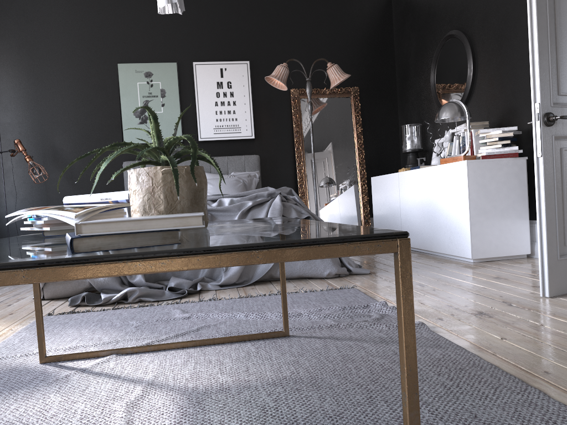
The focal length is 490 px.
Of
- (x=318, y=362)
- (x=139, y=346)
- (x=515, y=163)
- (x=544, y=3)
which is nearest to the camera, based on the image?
(x=318, y=362)

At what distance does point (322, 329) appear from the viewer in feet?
7.74

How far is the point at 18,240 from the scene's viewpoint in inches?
58.9

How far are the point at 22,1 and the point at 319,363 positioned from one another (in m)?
6.50

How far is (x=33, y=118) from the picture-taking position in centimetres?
631

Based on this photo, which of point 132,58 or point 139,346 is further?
point 132,58

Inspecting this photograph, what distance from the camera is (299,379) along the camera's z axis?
172cm

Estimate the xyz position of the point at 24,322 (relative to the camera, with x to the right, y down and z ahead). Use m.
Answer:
(-1.59, 0.61, 3.01)

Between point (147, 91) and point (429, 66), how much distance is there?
3629 millimetres

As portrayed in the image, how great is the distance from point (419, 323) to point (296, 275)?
5.60ft

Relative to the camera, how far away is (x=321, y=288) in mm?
3491

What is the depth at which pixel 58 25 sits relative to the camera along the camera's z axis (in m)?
6.33

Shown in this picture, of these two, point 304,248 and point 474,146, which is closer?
point 304,248

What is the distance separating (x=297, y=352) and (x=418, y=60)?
17.5 feet

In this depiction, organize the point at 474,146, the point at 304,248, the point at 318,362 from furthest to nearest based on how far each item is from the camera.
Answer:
the point at 474,146
the point at 318,362
the point at 304,248

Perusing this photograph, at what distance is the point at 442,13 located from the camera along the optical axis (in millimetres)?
5661

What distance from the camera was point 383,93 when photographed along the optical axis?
23.1 ft

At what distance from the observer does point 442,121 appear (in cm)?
469

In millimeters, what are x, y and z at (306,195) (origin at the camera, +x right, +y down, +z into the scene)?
(315, -374, 6732)

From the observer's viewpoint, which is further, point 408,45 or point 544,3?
point 408,45

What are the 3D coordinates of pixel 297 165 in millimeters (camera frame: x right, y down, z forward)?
(194, -785, 6745)

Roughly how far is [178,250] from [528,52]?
14.5 feet

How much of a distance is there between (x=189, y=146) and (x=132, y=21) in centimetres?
561
